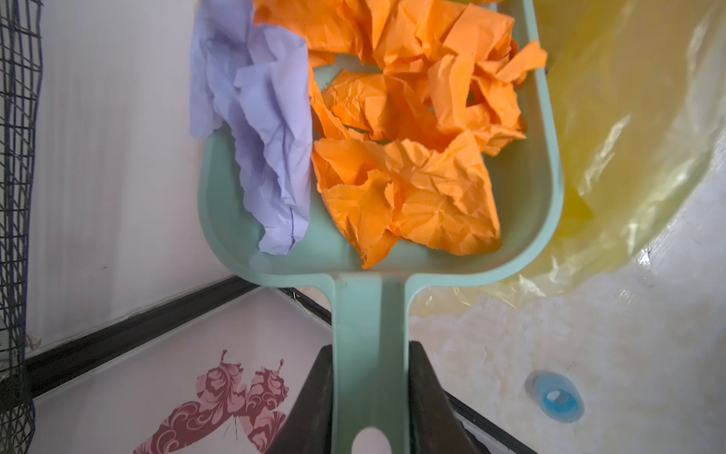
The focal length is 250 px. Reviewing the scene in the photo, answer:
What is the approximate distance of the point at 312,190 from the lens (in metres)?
0.127

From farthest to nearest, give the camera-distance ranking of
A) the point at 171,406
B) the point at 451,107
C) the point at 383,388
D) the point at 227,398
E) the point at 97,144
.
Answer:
the point at 227,398, the point at 171,406, the point at 97,144, the point at 451,107, the point at 383,388

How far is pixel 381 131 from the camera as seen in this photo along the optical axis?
4.63 inches

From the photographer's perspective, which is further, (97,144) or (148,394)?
(148,394)

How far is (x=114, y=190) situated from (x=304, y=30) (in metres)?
0.339

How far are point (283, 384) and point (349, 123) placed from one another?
40.2 cm

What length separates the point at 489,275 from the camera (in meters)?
0.084

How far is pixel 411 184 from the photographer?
0.345 ft

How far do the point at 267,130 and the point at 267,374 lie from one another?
0.401 meters

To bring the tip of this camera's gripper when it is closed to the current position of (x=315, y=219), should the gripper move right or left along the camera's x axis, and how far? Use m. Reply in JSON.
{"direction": "left", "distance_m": 0.024}

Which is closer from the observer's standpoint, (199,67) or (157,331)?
(199,67)

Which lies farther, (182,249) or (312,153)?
(182,249)

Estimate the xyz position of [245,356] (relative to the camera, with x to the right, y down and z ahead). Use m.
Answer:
(-0.190, 0.206, 0.400)

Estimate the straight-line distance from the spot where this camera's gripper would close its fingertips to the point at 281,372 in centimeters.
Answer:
37.9

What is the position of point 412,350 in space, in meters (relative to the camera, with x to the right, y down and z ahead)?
(0.016, 0.043, 0.088)

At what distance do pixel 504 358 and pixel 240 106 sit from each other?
426 mm

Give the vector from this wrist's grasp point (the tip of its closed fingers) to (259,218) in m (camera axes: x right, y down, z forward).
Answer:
(-0.048, -0.050, 0.021)

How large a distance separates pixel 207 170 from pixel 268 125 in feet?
0.095

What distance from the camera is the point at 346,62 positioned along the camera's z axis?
133 mm

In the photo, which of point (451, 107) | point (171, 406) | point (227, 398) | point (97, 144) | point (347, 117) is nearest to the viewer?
point (451, 107)

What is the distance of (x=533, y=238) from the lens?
0.087 m

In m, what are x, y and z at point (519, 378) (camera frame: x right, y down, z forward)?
(0.216, 0.212, 0.357)

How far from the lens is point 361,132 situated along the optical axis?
12.4cm

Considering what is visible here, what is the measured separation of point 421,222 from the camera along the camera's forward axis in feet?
0.363

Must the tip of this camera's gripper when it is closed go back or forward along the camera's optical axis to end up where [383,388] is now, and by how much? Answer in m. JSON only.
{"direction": "back", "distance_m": 0.018}

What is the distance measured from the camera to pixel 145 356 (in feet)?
1.123

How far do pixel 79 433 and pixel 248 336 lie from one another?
195 mm
